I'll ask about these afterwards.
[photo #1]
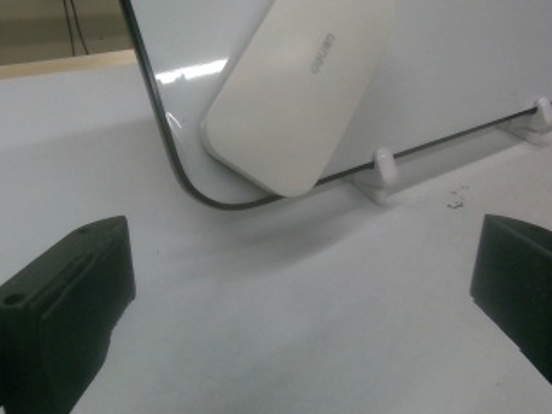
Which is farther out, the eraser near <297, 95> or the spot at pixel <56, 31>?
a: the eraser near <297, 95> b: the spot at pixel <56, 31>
b: the spot at pixel <56, 31>
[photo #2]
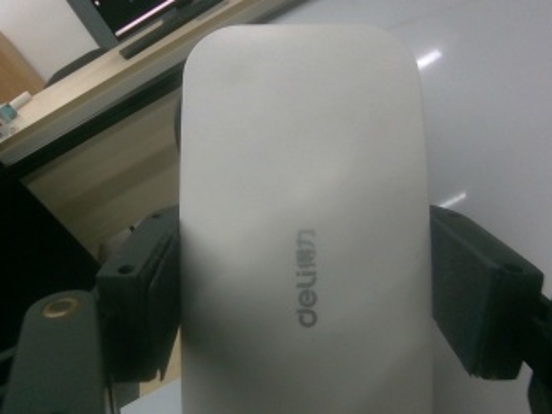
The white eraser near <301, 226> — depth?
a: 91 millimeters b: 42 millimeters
a: 91 millimeters
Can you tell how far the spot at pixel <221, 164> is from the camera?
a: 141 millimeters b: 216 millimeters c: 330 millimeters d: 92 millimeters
d: 92 millimeters
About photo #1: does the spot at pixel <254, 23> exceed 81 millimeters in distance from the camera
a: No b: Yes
b: Yes
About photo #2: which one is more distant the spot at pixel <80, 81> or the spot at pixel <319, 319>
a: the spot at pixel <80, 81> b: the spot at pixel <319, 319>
a: the spot at pixel <80, 81>
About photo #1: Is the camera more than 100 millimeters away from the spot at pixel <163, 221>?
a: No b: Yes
b: Yes
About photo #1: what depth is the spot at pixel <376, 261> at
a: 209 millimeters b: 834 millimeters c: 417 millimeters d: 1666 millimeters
a: 209 millimeters
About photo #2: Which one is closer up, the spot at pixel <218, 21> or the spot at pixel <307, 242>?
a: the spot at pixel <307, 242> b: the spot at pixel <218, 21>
a: the spot at pixel <307, 242>
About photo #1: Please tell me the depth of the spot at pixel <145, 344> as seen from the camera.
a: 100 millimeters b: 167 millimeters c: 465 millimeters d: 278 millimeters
b: 167 millimeters
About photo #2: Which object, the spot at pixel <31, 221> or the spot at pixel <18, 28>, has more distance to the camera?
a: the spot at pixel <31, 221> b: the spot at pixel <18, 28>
b: the spot at pixel <18, 28>
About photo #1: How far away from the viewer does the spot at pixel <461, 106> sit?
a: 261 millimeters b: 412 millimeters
a: 261 millimeters
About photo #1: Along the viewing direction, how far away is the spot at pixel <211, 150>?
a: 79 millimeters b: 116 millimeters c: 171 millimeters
c: 171 millimeters
